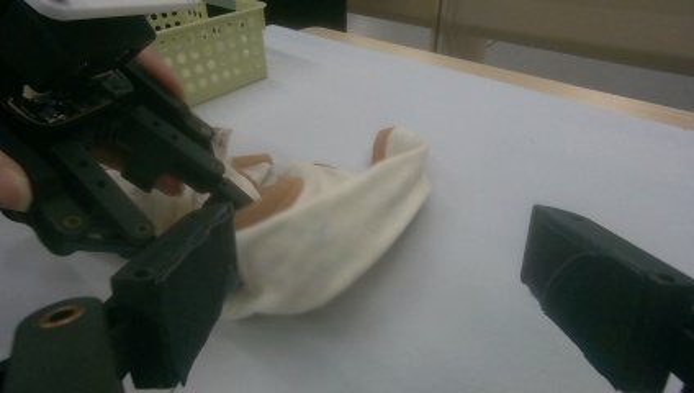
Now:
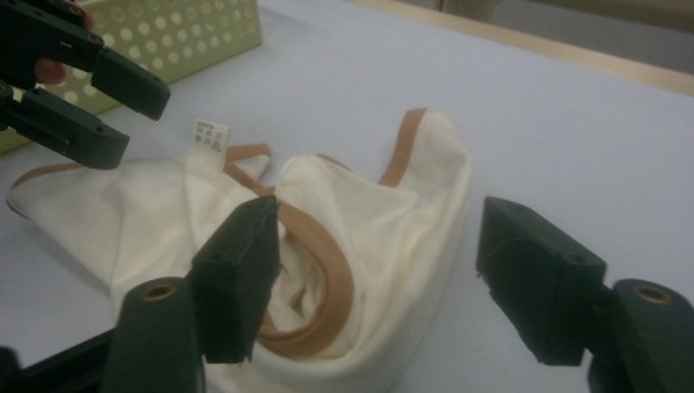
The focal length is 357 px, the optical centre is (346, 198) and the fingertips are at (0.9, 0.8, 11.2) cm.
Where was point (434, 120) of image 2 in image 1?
[400, 134]
